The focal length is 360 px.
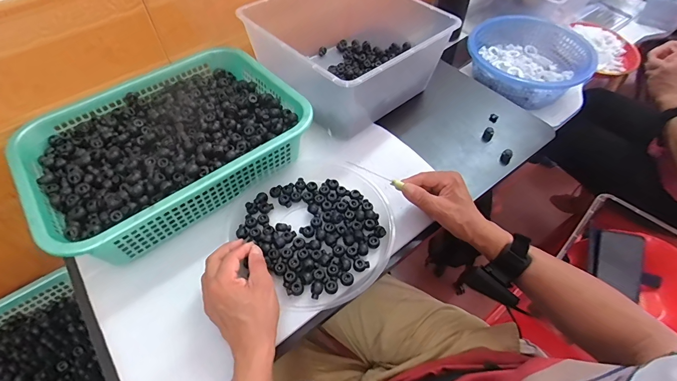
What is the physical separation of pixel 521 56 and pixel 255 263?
84.1 cm

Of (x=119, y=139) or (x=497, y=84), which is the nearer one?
(x=119, y=139)

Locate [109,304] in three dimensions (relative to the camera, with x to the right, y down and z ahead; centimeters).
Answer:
(-29.2, 14.5, 45.3)

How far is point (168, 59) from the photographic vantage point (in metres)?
0.628

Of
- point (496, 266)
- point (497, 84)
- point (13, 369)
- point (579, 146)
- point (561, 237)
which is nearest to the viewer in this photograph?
point (496, 266)

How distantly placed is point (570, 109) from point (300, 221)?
2.537ft

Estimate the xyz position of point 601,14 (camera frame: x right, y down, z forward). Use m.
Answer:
(0.929, -0.622, 1.262)

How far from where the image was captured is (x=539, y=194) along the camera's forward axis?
148.0 centimetres

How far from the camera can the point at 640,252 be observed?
71.7cm

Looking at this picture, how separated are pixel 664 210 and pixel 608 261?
40.6 cm

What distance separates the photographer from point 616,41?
1067mm

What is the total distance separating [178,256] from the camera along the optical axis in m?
0.494

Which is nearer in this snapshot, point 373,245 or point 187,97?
point 373,245

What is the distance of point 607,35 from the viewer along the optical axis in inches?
42.07

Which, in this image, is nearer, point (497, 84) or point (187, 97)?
point (187, 97)

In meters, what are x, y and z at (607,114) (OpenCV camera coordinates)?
(0.718, -0.203, 0.952)

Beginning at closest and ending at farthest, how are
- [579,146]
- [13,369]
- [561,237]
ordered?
1. [13,369]
2. [579,146]
3. [561,237]

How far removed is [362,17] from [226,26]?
0.295 meters

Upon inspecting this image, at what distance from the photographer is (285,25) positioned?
0.861m

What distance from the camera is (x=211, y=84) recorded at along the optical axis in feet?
2.076

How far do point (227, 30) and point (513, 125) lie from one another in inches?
22.30

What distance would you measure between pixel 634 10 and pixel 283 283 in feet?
5.004

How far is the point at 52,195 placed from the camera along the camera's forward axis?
18.71 inches
